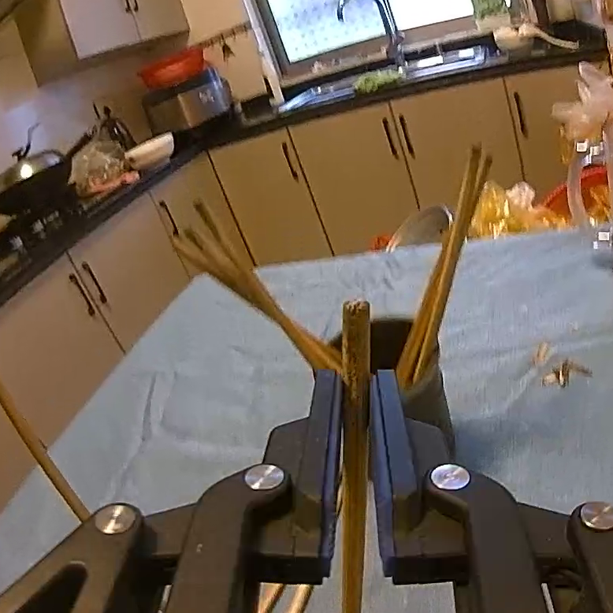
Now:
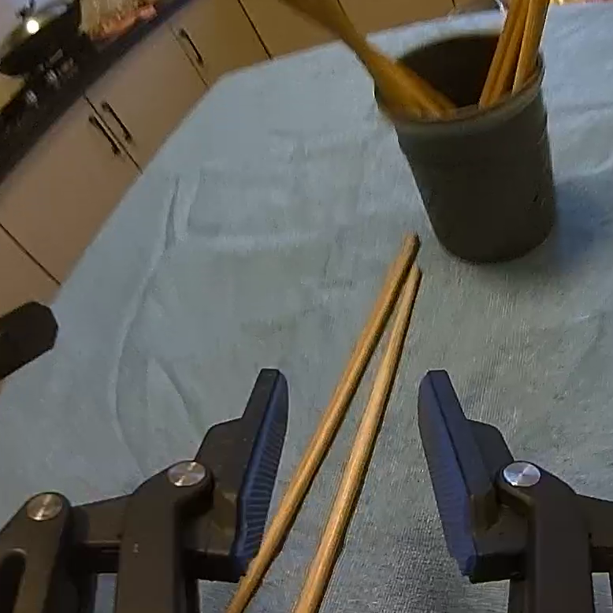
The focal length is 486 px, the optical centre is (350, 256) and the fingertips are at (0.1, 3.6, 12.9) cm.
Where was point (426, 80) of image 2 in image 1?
[350, 356]
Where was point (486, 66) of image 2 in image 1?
[399, 352]
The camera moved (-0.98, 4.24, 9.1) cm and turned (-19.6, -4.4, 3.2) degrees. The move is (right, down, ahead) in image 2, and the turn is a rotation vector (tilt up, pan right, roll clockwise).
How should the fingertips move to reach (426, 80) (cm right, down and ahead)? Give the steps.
Same point in image 1: (350, 356)
Lens distortion: too large to triangulate
Estimated depth ~ 24.2 cm
Right of the camera ~ 4.0 cm
Down from the camera ~ -9.3 cm
Offset = (right, down, depth) - fingertips = (4.0, -9.3, 24.2) - (0.1, 3.6, 12.9) = (3.9, -12.9, 11.3) cm
Would the fingertips close on that exact spot? no
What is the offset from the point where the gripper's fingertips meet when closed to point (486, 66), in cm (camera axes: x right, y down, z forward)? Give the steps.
Same point in image 1: (399, 352)
Lens distortion: too large to triangulate
Estimated depth ~ 23.2 cm
Right of the camera ~ 7.1 cm
Down from the camera ~ -9.9 cm
Offset = (right, down, depth) - fingertips = (7.1, -9.9, 23.2) - (0.1, 3.6, 12.9) = (7.0, -13.5, 10.3) cm
Would the fingertips close on that exact spot? no
